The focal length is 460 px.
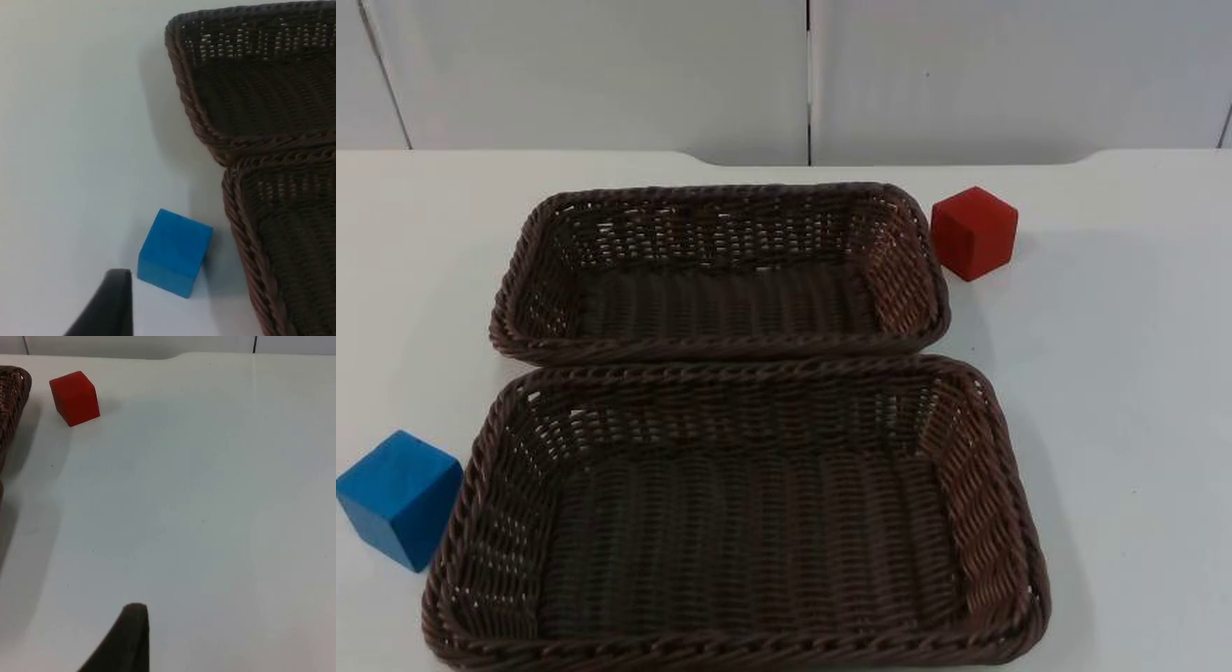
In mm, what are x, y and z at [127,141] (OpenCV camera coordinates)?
(-43, -28, 496)

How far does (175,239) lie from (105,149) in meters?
0.15

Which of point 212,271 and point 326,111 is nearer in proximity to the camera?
point 212,271

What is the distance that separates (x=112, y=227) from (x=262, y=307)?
0.16 m

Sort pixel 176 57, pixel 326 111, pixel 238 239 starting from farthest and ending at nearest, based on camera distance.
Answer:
pixel 326 111 > pixel 176 57 > pixel 238 239

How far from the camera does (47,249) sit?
0.42 meters

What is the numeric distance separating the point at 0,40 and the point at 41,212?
252 mm

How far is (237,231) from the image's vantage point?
38.1 centimetres

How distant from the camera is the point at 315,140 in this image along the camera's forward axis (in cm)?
42.8

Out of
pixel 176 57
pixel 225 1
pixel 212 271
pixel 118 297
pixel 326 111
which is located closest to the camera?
pixel 118 297

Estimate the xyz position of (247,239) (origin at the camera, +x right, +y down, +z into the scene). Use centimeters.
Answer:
(6.3, 5.7, 37.5)

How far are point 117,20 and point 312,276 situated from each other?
0.40 meters

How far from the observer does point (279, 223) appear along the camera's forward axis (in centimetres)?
44.2

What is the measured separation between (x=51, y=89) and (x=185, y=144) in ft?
0.55

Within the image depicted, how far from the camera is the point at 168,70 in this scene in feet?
1.84

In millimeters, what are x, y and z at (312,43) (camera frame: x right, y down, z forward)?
(169, -146, 563)

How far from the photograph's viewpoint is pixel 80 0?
0.62 metres

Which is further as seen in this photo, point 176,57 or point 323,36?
point 323,36

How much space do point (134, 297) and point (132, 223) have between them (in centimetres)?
7.1

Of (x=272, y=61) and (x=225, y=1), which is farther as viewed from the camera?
(x=225, y=1)

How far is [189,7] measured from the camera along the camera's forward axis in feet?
2.07

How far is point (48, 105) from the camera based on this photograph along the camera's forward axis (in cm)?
51.6

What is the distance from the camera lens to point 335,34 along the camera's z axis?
56.3cm
